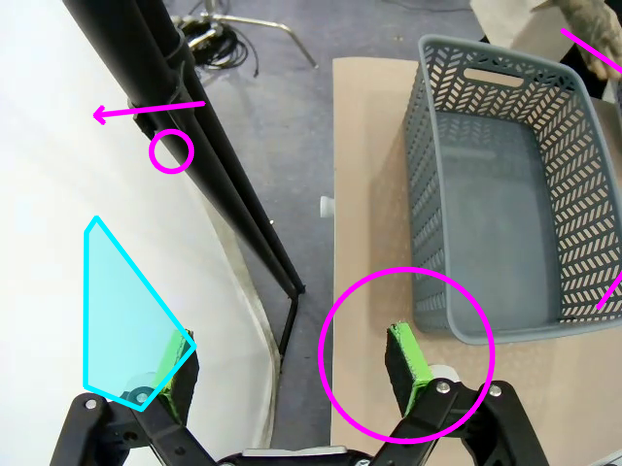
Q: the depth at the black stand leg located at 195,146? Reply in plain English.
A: Looks like 0.216 metres.
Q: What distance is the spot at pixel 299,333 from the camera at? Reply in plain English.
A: I'd estimate 1.265 metres.
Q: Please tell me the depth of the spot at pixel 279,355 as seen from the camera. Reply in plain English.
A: Looks like 1.204 metres.
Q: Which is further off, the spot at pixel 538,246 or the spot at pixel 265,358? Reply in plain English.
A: The spot at pixel 265,358 is farther.
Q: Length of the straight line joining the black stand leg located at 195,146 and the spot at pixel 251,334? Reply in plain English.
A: Somewhere around 0.913 metres.
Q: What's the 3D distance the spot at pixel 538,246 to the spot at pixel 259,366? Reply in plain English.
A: Around 0.864 metres, point to point.
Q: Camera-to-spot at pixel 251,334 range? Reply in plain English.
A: 1.047 metres.
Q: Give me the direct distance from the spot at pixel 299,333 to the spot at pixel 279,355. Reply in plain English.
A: About 0.116 metres apart.
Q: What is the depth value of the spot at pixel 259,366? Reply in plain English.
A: I'd estimate 1.014 metres.
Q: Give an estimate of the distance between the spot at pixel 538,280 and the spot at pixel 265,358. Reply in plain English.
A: Looks like 0.922 metres.
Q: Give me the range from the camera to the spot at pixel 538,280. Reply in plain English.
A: About 0.369 metres from the camera.
